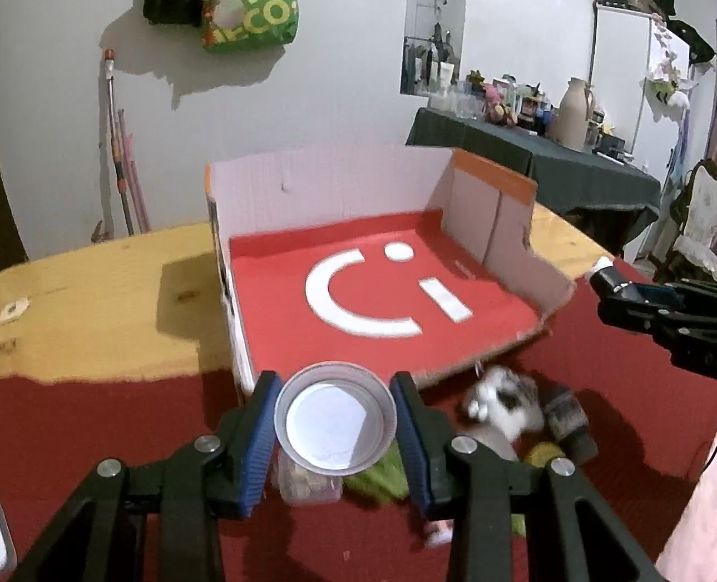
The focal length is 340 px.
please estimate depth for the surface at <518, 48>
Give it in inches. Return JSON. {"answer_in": 43.9}
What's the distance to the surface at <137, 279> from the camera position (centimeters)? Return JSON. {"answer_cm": 28.8}
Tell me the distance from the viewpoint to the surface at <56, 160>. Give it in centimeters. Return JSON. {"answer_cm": 78.0}
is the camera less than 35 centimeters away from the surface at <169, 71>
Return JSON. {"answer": false}
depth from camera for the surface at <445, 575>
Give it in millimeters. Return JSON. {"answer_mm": 119}
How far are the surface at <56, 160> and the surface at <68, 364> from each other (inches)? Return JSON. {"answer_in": 44.9}
